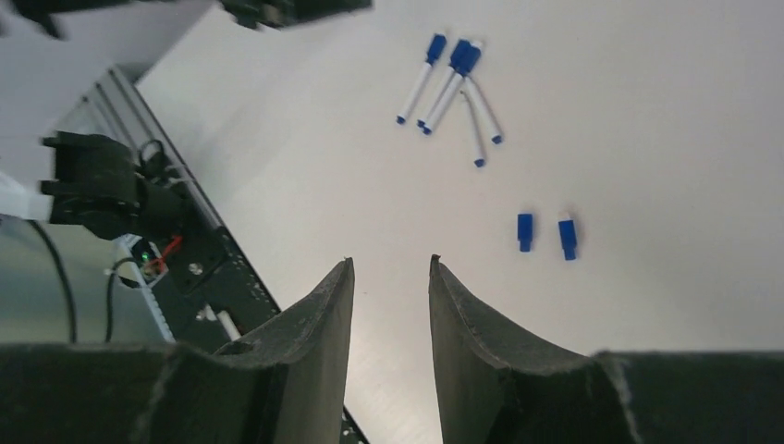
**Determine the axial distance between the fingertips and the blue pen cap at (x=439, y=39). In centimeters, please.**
Approximately 34.5 centimeters.

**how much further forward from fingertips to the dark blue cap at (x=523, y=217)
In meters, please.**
Approximately 0.147 meters.

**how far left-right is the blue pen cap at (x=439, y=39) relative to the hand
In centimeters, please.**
5.0 centimeters right.

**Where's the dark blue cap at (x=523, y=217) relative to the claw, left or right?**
Right.

